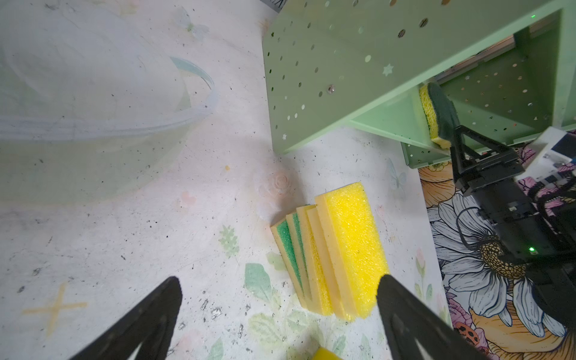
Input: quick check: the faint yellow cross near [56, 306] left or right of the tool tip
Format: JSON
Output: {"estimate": "left"}
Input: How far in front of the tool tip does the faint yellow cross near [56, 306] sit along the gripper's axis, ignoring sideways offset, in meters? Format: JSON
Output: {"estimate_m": 0.034}
